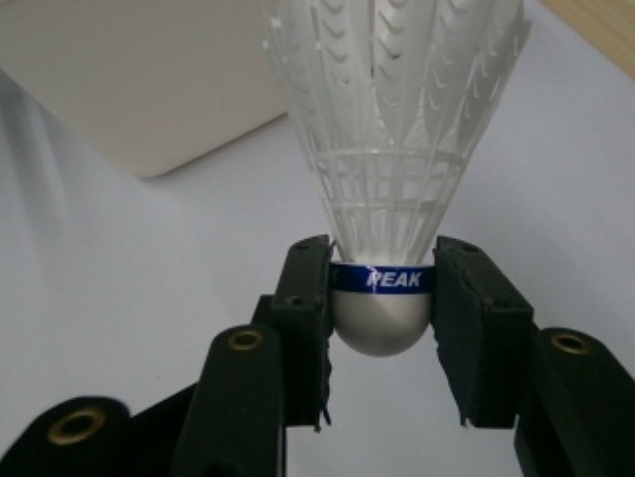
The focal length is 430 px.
**Question:** How far from the camera would you say the white shuttlecock @ x=391, y=120 is?
**Answer:** 7.9 cm

**Question:** Please estimate how far pixel x=449, y=163 lies from the white shuttlecock @ x=391, y=120.
**Answer:** 1.5 cm

**Question:** For pixel x=580, y=414 and pixel x=215, y=38, which is farther from the camera?
**Answer:** Pixel x=215, y=38

**Question:** Let me know the depth of pixel x=604, y=231.
**Answer:** 25.3 cm

